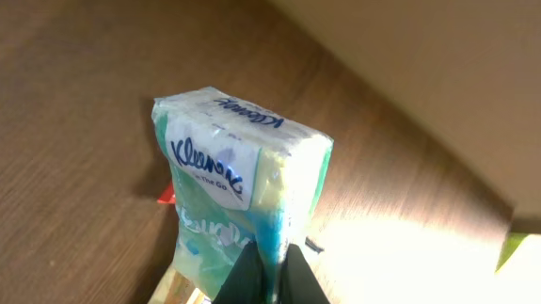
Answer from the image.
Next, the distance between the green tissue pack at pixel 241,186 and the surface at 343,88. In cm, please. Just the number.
36
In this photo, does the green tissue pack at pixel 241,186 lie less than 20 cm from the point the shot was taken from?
yes
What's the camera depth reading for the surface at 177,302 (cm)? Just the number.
27
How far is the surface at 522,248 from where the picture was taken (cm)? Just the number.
47
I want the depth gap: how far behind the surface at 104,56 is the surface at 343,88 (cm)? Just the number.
9
